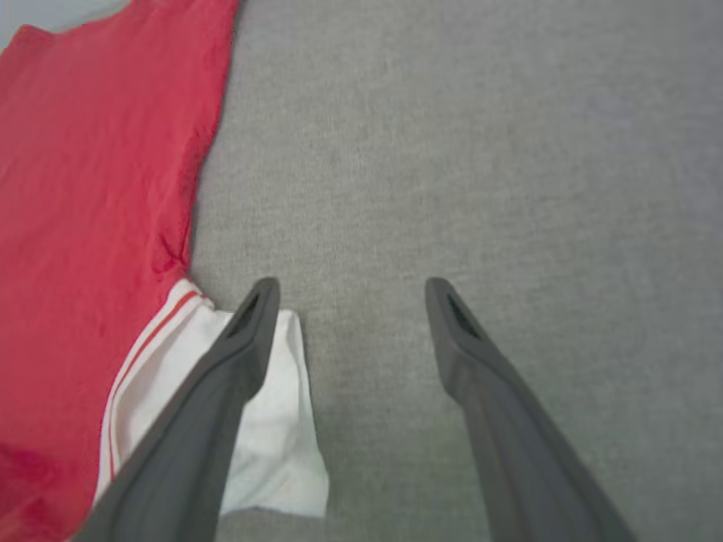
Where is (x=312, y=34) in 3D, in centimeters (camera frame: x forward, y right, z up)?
(22.9, -3.1, 15.0)

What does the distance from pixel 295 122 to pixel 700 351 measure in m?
0.20

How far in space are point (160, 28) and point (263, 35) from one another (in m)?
0.11

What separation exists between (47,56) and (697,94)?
1.572 ft

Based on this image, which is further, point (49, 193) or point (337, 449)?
point (49, 193)

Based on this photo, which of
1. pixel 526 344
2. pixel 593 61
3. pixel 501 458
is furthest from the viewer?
pixel 593 61

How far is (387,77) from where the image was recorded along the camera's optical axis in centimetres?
19.9

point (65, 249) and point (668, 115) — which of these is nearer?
point (668, 115)

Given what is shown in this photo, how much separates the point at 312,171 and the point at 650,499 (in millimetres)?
184

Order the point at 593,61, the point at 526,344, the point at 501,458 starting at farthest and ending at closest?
the point at 593,61, the point at 526,344, the point at 501,458

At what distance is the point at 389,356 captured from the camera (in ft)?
0.49

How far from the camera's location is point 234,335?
0.283 feet

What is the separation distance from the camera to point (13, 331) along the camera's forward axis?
0.19 m

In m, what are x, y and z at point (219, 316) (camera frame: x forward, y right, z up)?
(0.163, -0.064, -0.020)

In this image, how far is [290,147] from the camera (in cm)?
19.3

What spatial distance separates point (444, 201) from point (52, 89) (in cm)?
33.0

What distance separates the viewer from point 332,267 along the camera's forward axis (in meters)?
0.17

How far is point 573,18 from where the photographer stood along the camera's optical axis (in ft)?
0.63

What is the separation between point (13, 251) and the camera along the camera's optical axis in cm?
20.8

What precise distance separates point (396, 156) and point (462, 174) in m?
0.03

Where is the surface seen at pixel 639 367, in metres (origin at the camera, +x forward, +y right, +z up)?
(0.132, 0.098, -0.034)

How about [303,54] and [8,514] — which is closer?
[8,514]

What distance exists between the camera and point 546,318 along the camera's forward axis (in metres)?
0.14
